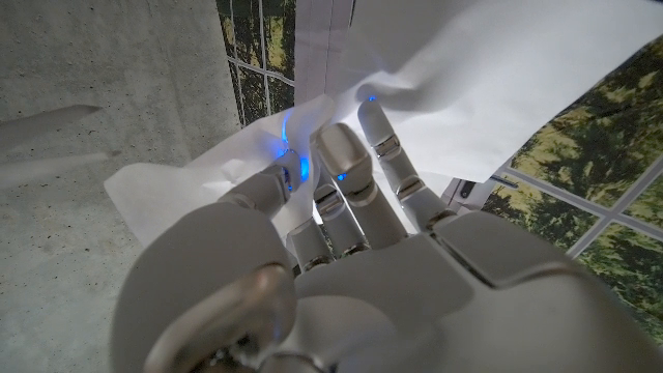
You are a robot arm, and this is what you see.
In this picture, how far from the camera is the point at <300, 34>? Reply in plain English.
The distance between the lens and the point at <300, 34> is 521 mm.
In this picture, how far from the camera is the point at <112, 13>? Reply in plain English.
The distance between the lens and the point at <112, 13> is 563 mm.
In this picture, how far from the camera is the point at <56, 96>? Reply in plain English.
The distance between the lens and the point at <56, 96> is 544 mm.
In this picture, how far from the camera is the point at <179, 120>? Reply in plain English.
The distance between the lens and the point at <179, 120> is 763 mm.
